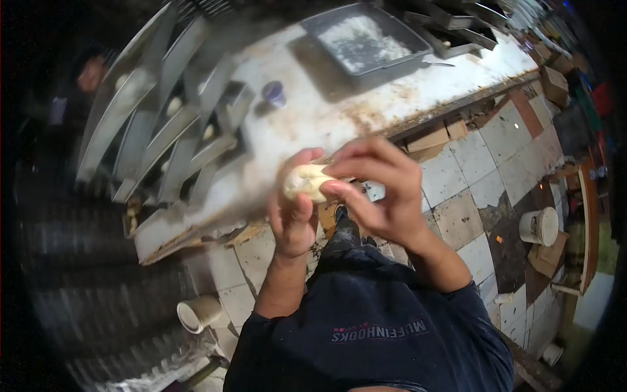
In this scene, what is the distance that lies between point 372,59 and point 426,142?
467mm

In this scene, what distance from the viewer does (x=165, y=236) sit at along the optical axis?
669mm

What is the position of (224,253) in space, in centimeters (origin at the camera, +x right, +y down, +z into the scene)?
(-78.3, 49.9, 147.4)

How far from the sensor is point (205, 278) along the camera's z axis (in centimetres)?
147.4

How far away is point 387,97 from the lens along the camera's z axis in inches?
21.61

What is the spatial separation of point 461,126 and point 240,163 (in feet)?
3.41

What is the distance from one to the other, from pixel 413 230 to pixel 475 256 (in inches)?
61.25

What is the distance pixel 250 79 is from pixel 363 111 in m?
0.45

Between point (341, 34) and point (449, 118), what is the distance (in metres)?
0.63

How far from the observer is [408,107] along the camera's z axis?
53.1 centimetres

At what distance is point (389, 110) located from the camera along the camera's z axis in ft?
1.77

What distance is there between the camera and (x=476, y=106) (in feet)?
3.22

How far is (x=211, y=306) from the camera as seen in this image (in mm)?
1414

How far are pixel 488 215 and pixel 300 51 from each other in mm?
1654

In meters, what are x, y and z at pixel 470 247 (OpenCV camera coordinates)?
(1.188, 0.430, 1.211)

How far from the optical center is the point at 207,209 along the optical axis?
62.8 cm

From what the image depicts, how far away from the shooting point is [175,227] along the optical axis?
65.5 centimetres

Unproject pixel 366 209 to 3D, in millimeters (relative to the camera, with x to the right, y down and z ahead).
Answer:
(46, 16, 195)
